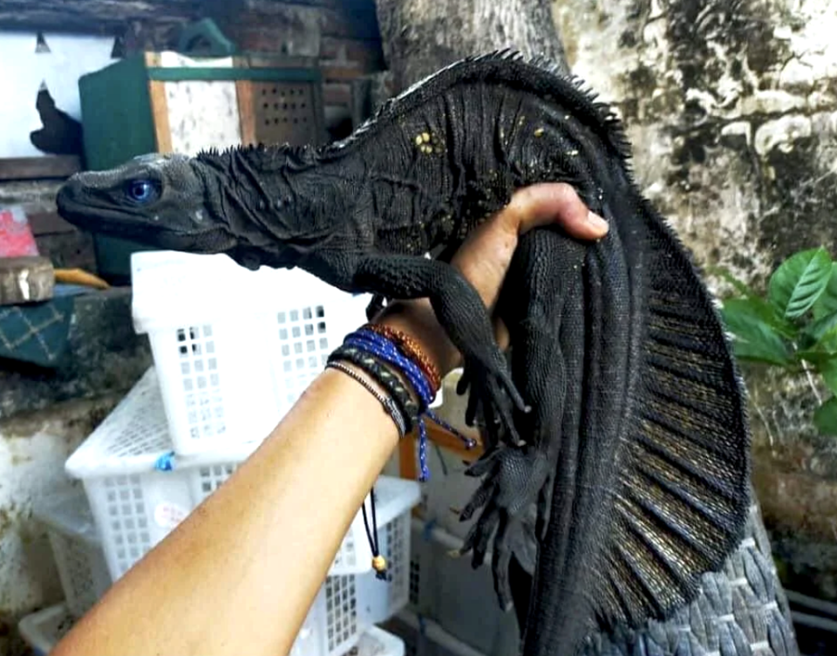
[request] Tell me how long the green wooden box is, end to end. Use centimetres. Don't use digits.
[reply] Thirty-one centimetres.
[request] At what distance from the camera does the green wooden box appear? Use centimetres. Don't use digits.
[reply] One hundred forty-five centimetres.
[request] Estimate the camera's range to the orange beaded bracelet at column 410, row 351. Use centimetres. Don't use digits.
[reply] Seventy-seven centimetres.
